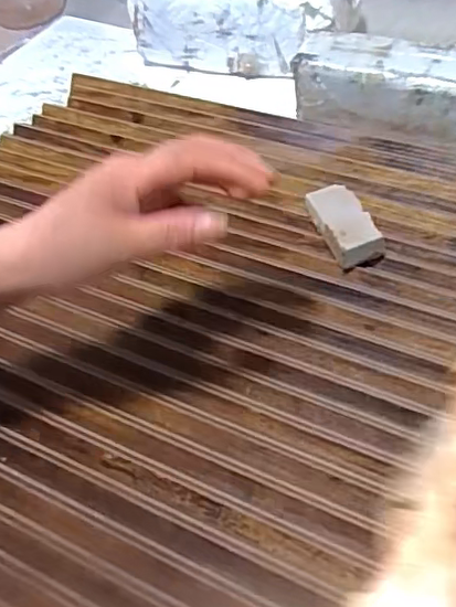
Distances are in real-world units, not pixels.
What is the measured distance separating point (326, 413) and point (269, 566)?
99mm

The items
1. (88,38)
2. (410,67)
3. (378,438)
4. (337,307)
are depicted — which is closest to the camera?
(378,438)

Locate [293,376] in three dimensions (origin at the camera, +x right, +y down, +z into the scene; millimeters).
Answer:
(45, 50, 452)

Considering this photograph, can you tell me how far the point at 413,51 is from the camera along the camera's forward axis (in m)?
0.58

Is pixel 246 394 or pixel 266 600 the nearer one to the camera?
pixel 266 600

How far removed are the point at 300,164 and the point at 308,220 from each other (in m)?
0.08

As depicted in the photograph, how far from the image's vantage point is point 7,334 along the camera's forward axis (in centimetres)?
51.1

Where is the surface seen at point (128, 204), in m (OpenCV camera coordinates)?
(-0.051, -0.051, 0.336)

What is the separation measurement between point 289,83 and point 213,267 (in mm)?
349

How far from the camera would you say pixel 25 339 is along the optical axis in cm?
50.5

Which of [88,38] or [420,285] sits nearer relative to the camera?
[420,285]

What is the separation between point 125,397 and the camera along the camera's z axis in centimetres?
45.9

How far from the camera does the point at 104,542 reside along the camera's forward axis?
0.40 meters

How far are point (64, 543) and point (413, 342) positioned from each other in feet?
0.84

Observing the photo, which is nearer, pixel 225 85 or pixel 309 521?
pixel 309 521

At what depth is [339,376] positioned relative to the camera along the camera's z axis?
0.45m

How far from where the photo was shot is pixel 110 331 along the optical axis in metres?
0.50

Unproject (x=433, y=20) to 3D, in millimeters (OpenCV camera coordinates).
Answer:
(291, -401, 882)

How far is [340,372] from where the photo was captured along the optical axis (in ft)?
1.47

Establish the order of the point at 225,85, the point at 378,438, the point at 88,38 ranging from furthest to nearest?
the point at 88,38 > the point at 225,85 > the point at 378,438

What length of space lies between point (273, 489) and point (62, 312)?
0.22 meters

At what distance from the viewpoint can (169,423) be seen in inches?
17.48

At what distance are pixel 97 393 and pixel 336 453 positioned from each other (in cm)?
16.9
